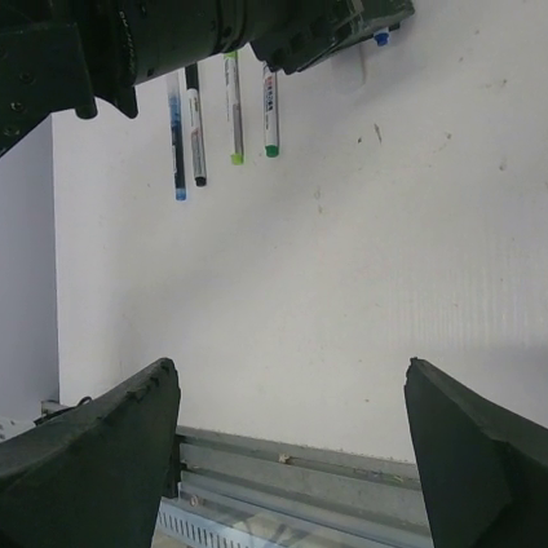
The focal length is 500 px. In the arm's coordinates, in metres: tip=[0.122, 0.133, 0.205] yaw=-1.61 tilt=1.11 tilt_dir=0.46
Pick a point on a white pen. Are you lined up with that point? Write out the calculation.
White pen: at (272, 84)
Where the gripper would land if lowered vertically: (528, 351)
Gap right in the picture ≈ -0.204 m
Gap up in the picture ≈ 0.221 m
Picture right, in the arm's axes = (cos(yaw), sin(yaw)) = (cos(-1.61), sin(-1.61)) = (-0.039, -0.999)
Picture up, in the arm's axes = (-sin(yaw), cos(yaw)) = (0.999, -0.039)
Move = gap right × picture right + gap up × picture up = -0.204 × (-0.039, -0.999) + 0.221 × (0.999, -0.039) = (0.229, 0.195) m
Target = tip + move = (0.122, 0.133) + (0.229, 0.195) = (0.351, 0.328) m
Distance to move = √(0.229² + 0.195²) = 0.301 m
Lined up (within 0.02 m)? 0.301 ≥ 0.02, so no
